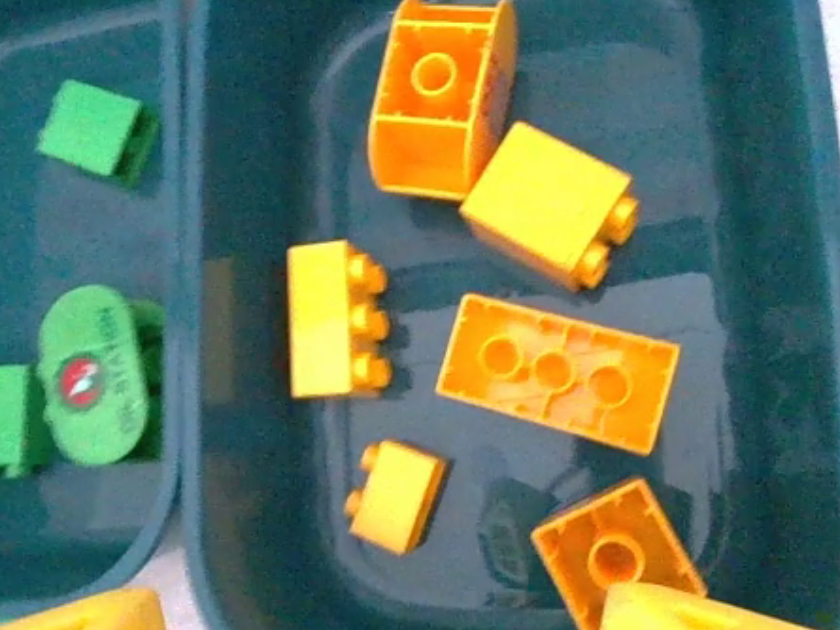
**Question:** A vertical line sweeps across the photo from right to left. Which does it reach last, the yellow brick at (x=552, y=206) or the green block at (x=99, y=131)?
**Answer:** the green block

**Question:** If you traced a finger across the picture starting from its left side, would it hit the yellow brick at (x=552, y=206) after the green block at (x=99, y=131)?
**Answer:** yes

